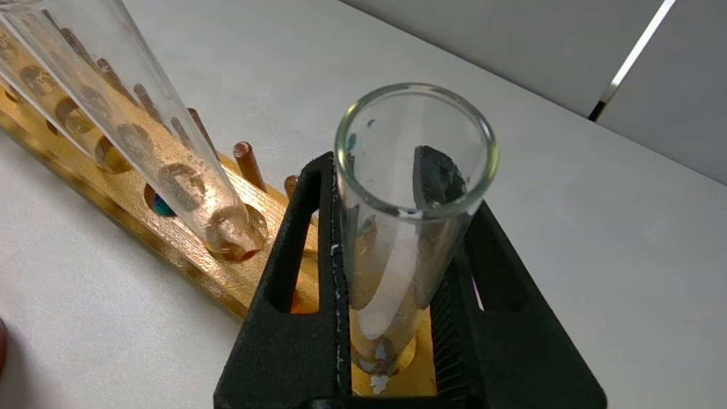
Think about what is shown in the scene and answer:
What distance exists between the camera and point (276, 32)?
334 millimetres

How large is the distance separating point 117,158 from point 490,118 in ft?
0.701

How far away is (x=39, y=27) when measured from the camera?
0.073 metres

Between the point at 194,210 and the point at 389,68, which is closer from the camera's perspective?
the point at 194,210

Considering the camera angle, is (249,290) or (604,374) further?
(604,374)

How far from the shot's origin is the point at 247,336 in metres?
0.085

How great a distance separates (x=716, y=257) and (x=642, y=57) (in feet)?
0.363

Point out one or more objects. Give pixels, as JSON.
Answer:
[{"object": "clear test tube", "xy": [410, 211]}]

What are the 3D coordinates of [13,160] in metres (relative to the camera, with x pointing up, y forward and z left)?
(0.027, 0.277, 0.213)

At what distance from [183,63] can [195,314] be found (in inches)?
6.98

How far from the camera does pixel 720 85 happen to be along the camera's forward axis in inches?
9.31

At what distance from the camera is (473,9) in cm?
28.9

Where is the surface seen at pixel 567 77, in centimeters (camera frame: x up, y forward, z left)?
(7.6, 28.5, -12.1)

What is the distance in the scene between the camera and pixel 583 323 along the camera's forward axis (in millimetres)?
237

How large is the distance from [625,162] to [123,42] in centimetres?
28.0

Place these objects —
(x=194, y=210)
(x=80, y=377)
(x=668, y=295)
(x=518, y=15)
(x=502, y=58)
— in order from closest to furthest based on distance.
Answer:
(x=194, y=210) < (x=80, y=377) < (x=668, y=295) < (x=518, y=15) < (x=502, y=58)

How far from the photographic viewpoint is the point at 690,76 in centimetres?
24.1

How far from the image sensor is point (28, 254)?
0.248 m
